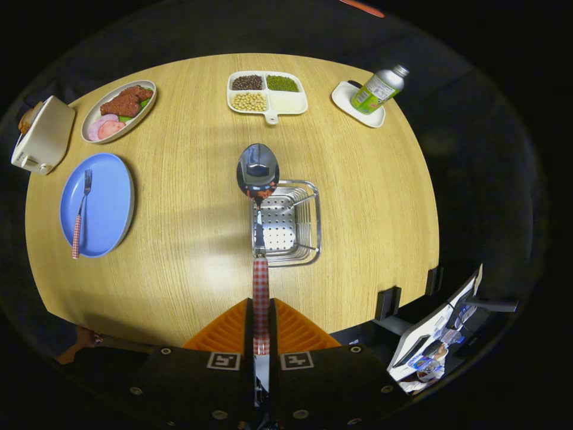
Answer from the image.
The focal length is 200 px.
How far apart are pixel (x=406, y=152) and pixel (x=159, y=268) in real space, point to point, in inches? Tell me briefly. Estimated: 22.3 inches.
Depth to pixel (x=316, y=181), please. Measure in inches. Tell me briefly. 12.5 inches, roughly.
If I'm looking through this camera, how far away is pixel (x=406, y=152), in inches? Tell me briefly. Maybe 14.6 inches.
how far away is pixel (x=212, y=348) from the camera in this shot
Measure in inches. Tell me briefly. It's roughly 2.7 inches from the lens.
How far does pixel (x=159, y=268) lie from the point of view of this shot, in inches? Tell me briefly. The camera is 10.2 inches from pixel (x=159, y=268).
